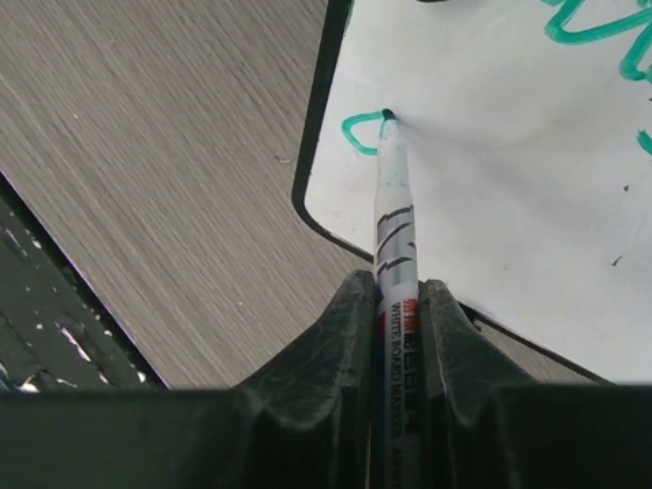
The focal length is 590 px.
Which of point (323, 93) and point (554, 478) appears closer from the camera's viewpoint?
point (554, 478)

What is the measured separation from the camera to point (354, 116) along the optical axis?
7.13 inches

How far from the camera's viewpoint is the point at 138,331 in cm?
30.8

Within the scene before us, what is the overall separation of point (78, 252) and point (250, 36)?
13.3 centimetres

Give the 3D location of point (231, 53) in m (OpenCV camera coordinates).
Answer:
(-0.041, -0.086, 0.270)

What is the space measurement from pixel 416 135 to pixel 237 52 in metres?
0.13

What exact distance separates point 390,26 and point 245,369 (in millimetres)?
203

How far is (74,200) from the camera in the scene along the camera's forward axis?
298mm

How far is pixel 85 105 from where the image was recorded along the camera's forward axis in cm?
28.7

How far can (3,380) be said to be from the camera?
0.32 meters

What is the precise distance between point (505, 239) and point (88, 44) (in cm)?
20.8

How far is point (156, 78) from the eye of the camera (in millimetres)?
278

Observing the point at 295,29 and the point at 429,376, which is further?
the point at 295,29

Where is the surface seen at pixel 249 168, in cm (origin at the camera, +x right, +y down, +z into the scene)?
(-3.4, -3.5, 28.0)

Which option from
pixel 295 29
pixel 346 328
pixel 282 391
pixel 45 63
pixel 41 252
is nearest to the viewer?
pixel 282 391

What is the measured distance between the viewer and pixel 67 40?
0.28 meters

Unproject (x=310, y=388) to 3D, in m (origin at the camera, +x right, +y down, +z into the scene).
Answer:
(-0.002, 0.020, 0.082)

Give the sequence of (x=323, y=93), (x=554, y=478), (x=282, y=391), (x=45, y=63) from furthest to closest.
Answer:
(x=45, y=63)
(x=323, y=93)
(x=282, y=391)
(x=554, y=478)

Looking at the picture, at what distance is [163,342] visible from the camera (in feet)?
1.01

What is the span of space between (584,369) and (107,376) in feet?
0.76

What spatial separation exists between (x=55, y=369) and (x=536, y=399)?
325mm

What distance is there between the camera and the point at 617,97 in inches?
5.02

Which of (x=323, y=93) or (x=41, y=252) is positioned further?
(x=41, y=252)
